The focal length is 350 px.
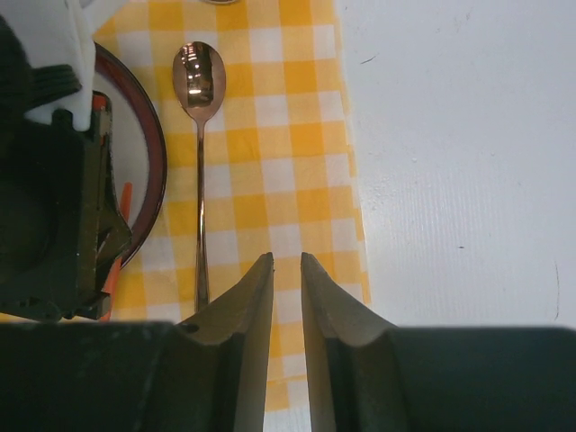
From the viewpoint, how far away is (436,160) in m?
0.29

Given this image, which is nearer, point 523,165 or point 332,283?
point 332,283

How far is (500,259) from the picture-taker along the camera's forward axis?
0.969 ft

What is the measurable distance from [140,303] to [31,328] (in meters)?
0.26

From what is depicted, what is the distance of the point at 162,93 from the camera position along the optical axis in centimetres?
26.7

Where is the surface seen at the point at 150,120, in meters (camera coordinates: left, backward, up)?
(0.099, -0.251, 0.072)

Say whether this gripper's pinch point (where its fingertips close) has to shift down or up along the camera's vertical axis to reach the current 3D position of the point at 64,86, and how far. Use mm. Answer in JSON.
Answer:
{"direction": "up", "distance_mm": 63}

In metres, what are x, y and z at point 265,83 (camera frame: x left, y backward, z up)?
(0.018, -0.275, 0.108)

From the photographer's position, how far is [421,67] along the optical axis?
28.9cm

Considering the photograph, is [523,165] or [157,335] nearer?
[157,335]

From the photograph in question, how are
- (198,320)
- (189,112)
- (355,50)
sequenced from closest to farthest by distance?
(198,320), (189,112), (355,50)

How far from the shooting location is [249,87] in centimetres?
27.4

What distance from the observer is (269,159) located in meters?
0.28

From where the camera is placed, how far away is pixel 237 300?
0.305 feet

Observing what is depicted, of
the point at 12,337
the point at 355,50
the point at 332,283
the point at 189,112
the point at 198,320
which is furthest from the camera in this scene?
the point at 355,50

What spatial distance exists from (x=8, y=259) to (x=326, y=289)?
0.10 meters

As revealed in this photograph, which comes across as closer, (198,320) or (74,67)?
(198,320)

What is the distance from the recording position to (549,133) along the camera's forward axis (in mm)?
299

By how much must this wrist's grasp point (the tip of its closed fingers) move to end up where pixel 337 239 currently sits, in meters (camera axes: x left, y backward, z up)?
(-0.040, -0.131, 0.002)

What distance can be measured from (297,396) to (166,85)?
0.26 meters

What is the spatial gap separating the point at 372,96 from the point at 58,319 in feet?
0.85

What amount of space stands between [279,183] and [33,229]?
0.585 feet

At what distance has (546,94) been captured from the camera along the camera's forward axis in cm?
29.9

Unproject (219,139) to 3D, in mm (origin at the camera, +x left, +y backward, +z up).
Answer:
(54, -272, 63)

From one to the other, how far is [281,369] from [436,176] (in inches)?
7.89

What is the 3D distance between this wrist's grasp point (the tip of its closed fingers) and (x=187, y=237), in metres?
0.14

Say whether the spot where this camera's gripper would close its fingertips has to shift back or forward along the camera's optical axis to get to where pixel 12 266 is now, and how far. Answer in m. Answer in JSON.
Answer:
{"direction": "back", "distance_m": 0.029}
